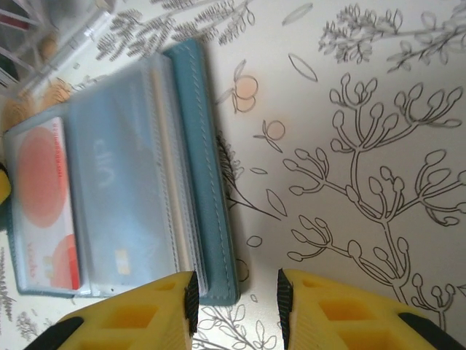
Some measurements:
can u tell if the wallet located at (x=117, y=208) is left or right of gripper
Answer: Easy: left.
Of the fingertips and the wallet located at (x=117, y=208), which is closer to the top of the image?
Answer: The wallet located at (x=117, y=208) is nearer the top of the image than the fingertips.
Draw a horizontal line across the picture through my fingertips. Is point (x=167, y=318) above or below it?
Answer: Point (x=167, y=318) appears below the fingertips in the picture.
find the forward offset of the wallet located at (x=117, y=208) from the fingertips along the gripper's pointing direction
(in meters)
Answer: About 0.04 m along the axis.
